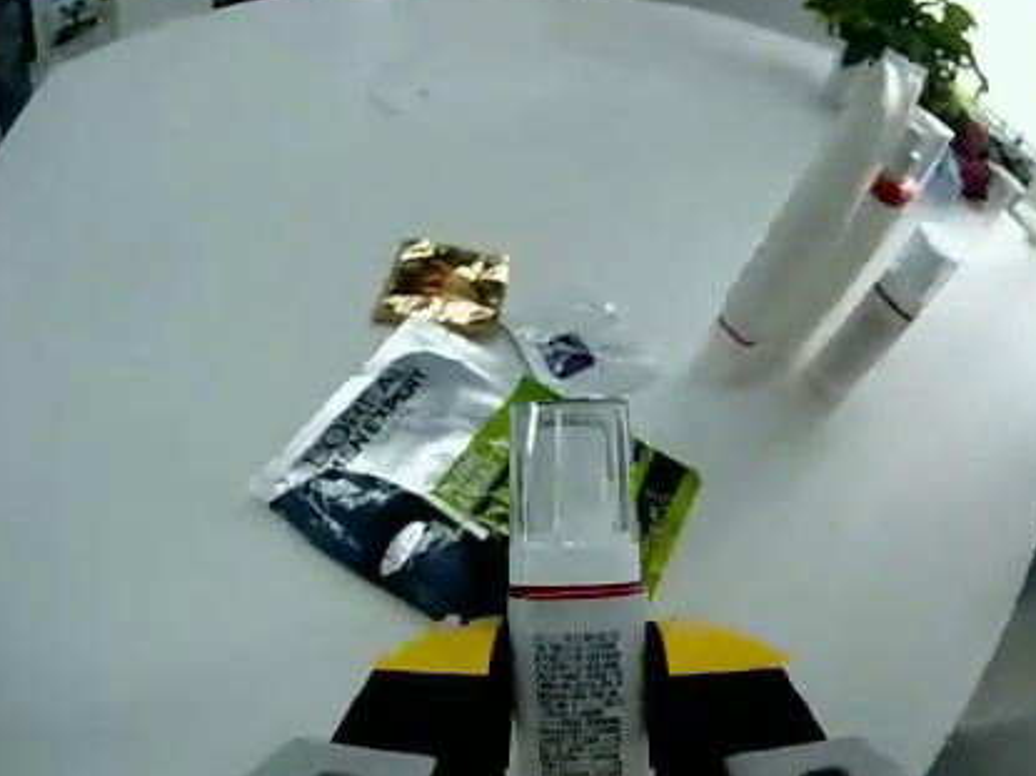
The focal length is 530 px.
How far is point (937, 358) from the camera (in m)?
0.359
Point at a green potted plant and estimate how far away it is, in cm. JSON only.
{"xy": [899, 8], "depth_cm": 59.8}
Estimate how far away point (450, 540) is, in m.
0.194
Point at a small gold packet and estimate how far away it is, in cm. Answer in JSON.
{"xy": [450, 283], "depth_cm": 27.4}
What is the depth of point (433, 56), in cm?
47.3
